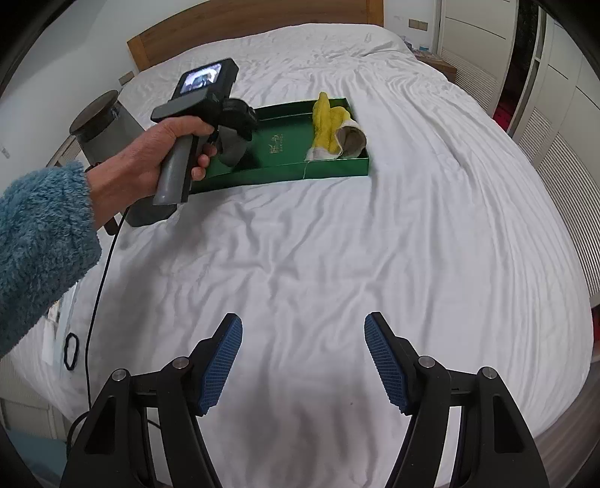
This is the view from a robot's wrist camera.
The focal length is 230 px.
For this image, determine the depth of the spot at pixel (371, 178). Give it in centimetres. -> ~32.0 cm
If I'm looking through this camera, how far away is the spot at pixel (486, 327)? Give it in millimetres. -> ~203 mm
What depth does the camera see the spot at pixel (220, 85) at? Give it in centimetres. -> ~20.2 cm
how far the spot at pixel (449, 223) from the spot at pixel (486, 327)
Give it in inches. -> ~5.7 in
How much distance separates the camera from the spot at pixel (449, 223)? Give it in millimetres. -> ~271 mm
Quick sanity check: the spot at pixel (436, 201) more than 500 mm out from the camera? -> No
